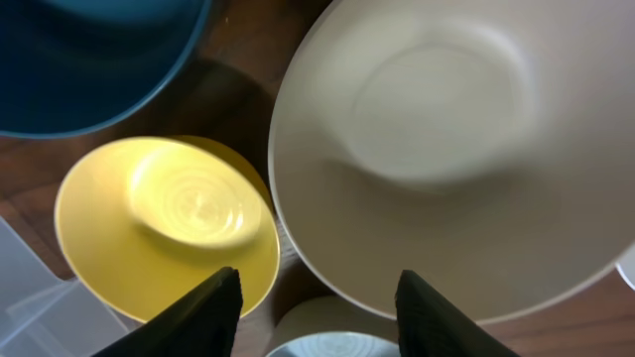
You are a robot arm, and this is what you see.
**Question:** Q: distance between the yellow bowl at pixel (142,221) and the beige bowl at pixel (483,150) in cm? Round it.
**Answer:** 23 cm

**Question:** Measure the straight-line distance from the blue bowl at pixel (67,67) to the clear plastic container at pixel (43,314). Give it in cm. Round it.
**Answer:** 20 cm

